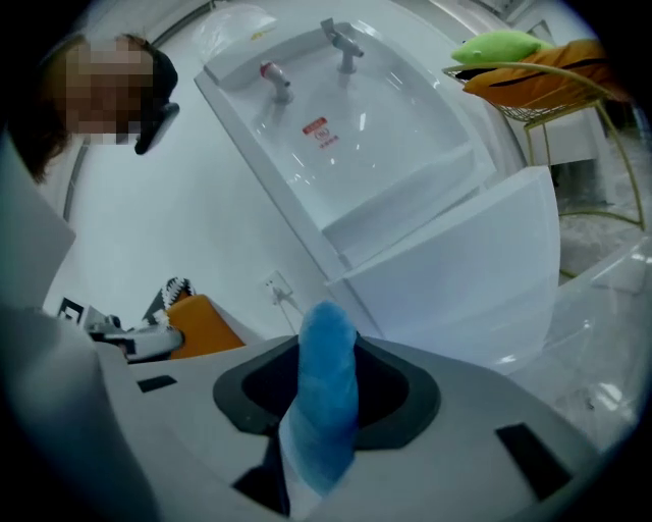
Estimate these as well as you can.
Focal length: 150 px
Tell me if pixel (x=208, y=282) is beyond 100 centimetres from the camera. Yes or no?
no

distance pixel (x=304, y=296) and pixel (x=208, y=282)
34.2 centimetres

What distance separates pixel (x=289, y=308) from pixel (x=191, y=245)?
40.6 centimetres

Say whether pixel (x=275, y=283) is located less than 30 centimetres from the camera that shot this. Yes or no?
no

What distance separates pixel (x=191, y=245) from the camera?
42.9 centimetres

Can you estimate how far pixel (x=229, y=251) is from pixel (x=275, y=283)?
17.8 centimetres

